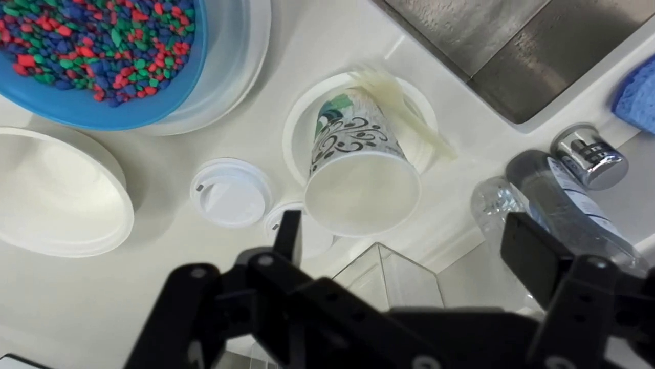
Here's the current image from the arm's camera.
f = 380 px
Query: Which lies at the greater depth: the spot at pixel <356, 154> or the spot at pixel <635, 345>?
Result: Probably the spot at pixel <356, 154>.
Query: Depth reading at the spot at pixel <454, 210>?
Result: I'd estimate 45.0cm.
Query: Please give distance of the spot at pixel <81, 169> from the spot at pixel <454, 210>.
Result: Roughly 41.4cm.
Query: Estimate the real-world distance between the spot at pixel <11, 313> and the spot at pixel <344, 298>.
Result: Somewhere around 66.7cm.
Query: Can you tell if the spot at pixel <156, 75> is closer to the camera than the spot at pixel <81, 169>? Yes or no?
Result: yes
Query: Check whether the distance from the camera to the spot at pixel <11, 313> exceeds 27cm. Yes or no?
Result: yes
